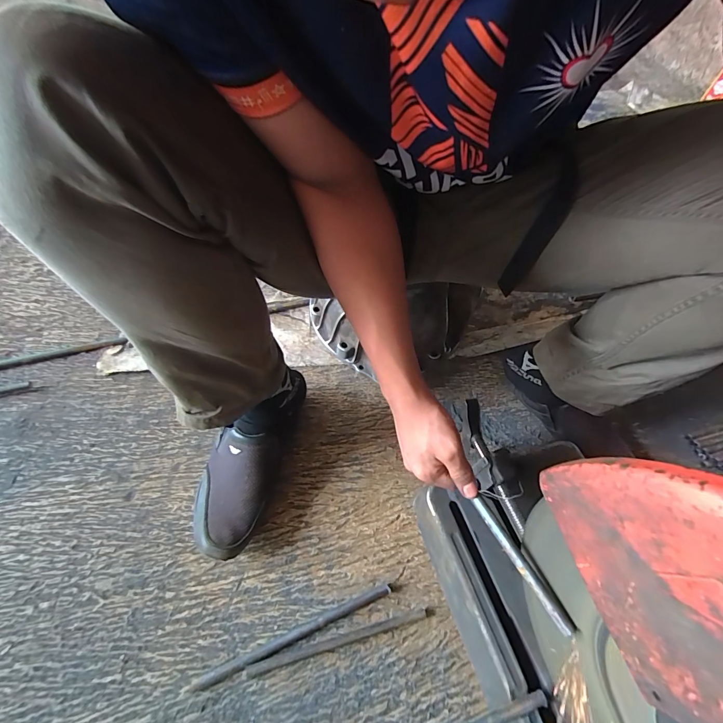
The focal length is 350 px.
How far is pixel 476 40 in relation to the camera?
18.1 cm

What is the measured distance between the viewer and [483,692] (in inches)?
16.35

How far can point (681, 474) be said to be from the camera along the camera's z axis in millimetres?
180

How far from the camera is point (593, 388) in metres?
0.483

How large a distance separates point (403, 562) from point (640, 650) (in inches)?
12.63

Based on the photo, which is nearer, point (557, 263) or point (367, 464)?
point (557, 263)

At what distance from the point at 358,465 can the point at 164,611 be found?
307mm

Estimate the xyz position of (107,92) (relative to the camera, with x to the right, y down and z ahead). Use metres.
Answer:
(-0.130, -0.138, 0.180)

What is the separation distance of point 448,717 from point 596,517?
1.190 ft

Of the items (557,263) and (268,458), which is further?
(268,458)

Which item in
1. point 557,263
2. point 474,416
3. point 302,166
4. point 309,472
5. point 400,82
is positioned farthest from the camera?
point 309,472

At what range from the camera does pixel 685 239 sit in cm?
30.6

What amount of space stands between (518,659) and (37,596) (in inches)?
22.67

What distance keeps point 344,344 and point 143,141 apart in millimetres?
459

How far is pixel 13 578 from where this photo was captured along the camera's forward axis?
1.448 feet

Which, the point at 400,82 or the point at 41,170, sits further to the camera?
the point at 400,82

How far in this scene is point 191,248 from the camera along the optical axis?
9.81 inches

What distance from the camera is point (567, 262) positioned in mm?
384

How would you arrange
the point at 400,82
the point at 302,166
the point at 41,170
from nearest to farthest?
the point at 41,170 < the point at 400,82 < the point at 302,166

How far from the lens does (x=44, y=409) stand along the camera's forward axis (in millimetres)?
564

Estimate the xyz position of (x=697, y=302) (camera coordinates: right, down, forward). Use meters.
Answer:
(0.313, -0.055, 0.327)

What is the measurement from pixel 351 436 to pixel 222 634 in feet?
0.999

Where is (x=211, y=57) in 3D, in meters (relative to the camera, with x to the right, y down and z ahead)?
(-0.087, -0.176, 0.203)
